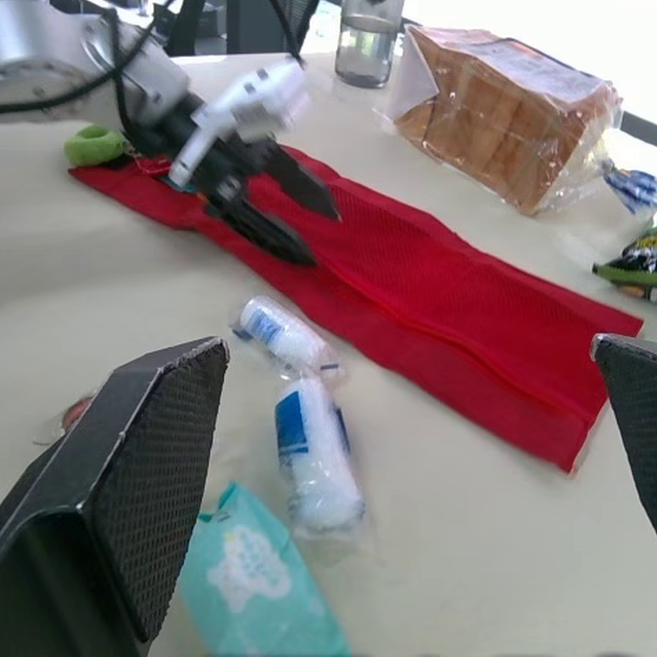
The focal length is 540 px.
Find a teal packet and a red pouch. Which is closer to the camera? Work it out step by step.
Teal packet: at (248, 588), depth ~ 22.7 cm
Red pouch: at (491, 338), depth ~ 39.4 cm
Depths: 22.7 < 39.4
Closer to the camera: teal packet
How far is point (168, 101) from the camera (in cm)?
35.5
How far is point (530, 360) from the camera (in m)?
0.383
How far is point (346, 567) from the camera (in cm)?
25.7
